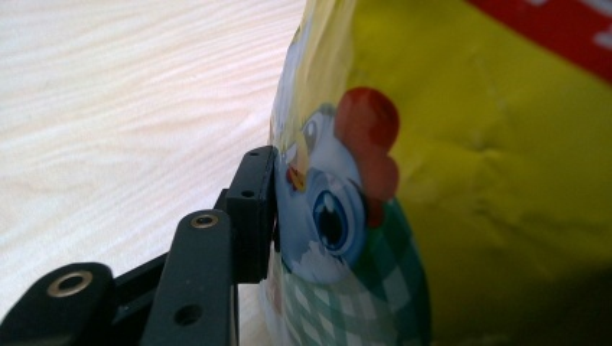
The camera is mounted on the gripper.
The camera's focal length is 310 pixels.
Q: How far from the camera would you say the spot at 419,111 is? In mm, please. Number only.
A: 52
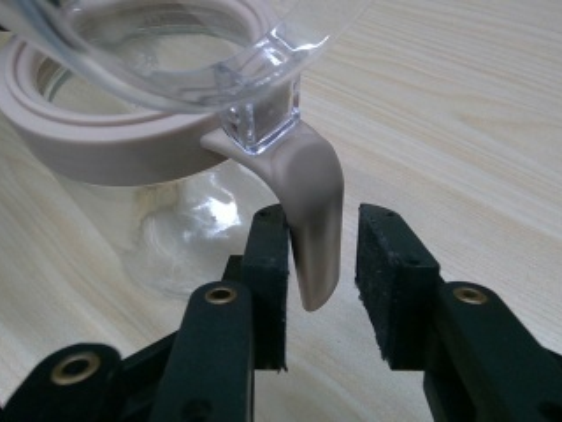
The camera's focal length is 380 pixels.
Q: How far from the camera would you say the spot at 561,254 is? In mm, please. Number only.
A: 164
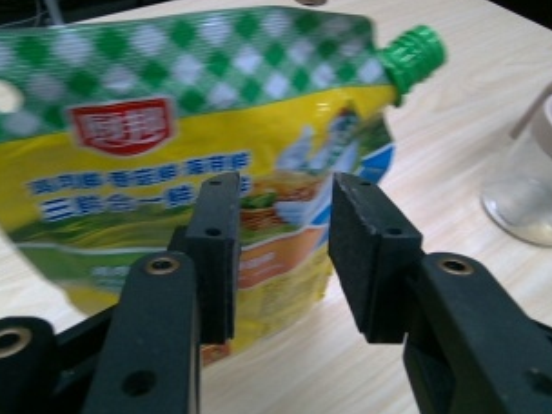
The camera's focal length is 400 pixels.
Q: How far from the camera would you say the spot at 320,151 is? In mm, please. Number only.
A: 127
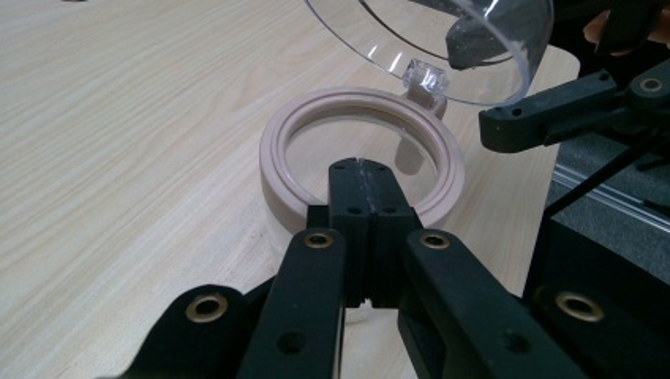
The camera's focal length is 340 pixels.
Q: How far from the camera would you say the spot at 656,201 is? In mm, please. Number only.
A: 1130
